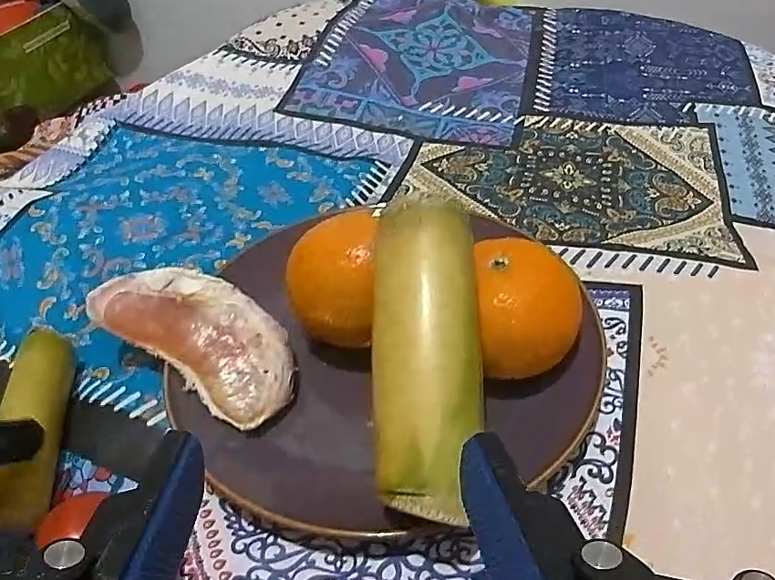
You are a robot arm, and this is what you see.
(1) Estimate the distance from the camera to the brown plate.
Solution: 19.0 cm or so.
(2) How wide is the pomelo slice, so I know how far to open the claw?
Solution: Close to 4.7 cm.
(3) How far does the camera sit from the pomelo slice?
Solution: Roughly 24.7 cm from the viewpoint.
